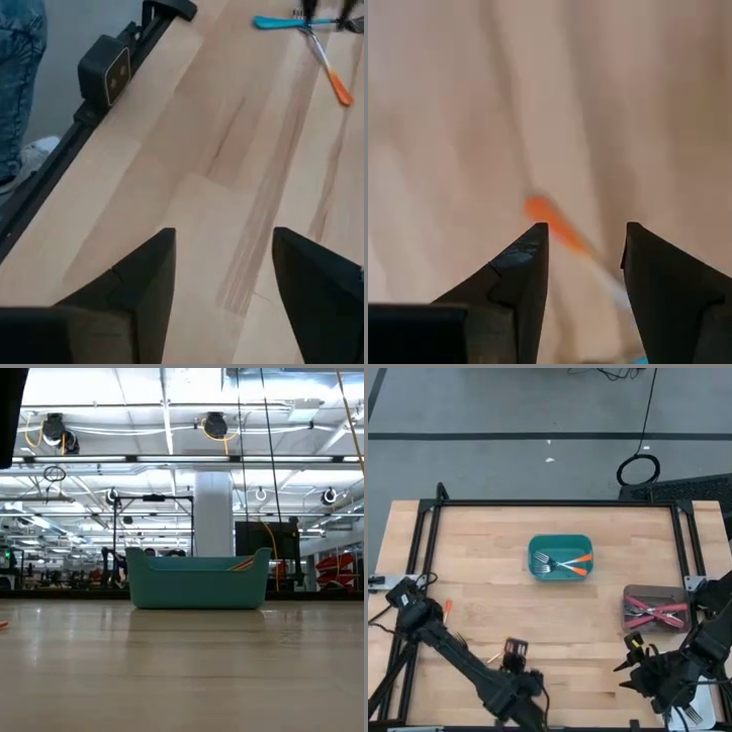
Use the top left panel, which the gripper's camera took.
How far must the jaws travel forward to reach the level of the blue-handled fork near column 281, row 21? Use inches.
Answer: 15 in
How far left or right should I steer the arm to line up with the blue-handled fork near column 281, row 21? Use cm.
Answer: right 10 cm
